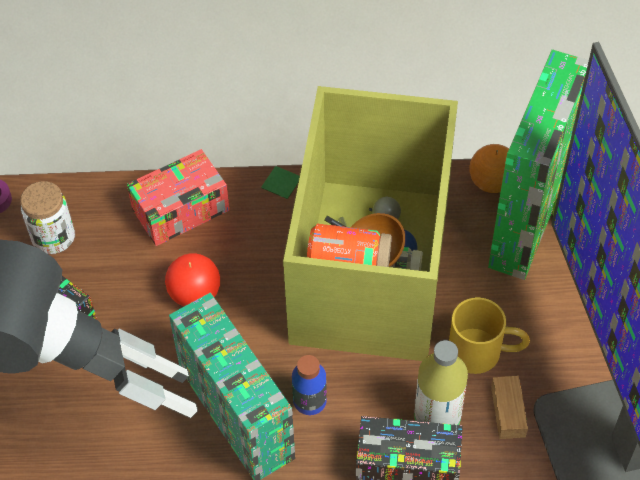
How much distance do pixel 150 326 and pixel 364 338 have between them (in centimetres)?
31.6

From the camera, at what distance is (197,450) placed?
1856mm

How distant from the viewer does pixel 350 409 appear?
1.888 m

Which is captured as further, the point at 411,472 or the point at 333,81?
the point at 333,81

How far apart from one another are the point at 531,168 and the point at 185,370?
52.3 centimetres

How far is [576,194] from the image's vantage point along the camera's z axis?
175.8 centimetres

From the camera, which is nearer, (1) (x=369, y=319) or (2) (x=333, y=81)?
(1) (x=369, y=319)

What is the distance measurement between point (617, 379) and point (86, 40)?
1835 millimetres

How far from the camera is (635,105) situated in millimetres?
3054

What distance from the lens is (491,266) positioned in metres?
2.007

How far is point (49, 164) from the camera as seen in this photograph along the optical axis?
2982 millimetres

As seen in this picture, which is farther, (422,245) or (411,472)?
(422,245)

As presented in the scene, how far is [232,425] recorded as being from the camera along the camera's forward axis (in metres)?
1.774

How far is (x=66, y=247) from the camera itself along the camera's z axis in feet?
6.675

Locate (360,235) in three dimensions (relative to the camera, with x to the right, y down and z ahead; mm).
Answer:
(53, -6, 1787)

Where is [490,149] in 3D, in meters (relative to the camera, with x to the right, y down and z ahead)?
(0.258, -0.137, 2.052)

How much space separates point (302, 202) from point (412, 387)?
0.313 metres

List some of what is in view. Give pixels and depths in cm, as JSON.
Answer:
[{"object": "block", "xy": [509, 407], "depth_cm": 185.4}]
